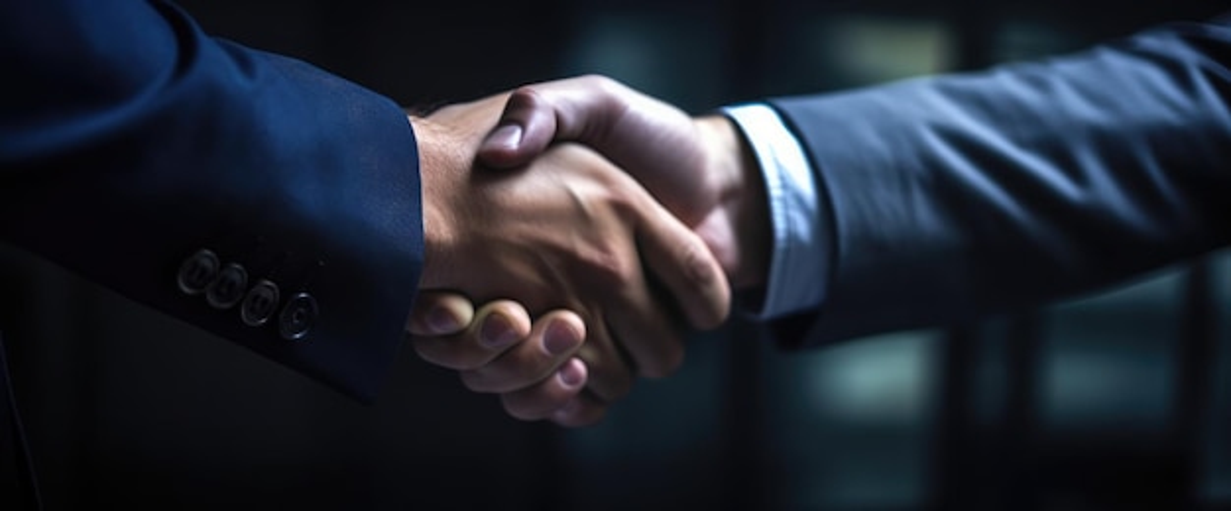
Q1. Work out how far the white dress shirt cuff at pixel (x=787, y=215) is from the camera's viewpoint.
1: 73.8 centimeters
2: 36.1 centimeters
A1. 1

